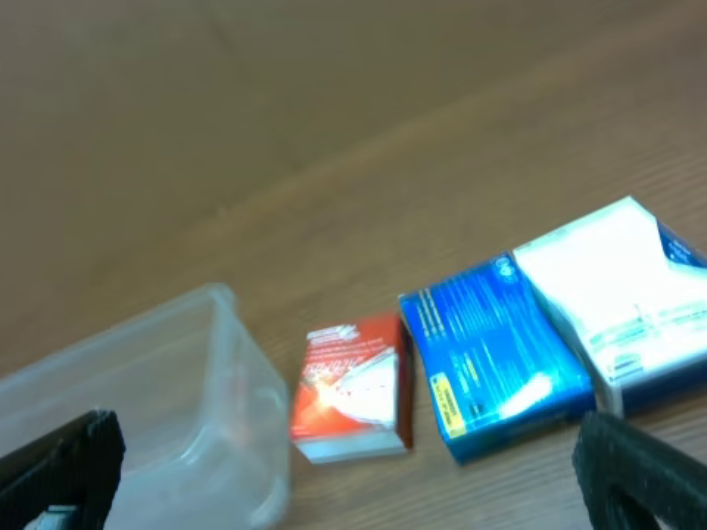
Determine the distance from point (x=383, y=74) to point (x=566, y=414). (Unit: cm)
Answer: 45.4 cm
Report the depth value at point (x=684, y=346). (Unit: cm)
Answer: 22.2 cm
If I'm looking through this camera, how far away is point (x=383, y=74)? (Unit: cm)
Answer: 57.6 cm
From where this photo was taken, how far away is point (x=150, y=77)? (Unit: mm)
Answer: 556 mm
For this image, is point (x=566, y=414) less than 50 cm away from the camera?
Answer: yes
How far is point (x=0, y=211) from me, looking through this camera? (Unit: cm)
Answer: 65.2 cm
